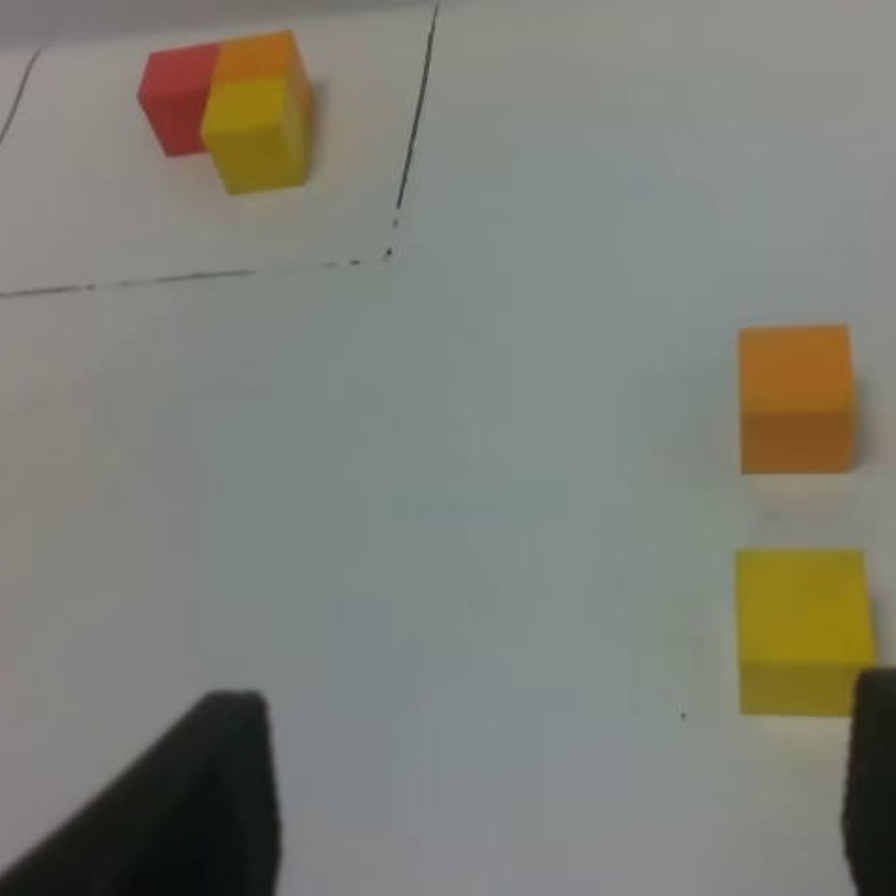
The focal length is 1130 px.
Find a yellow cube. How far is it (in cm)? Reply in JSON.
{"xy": [807, 630], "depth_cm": 35.2}
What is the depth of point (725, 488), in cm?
43.7
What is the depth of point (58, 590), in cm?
45.1
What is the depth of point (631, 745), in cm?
37.7
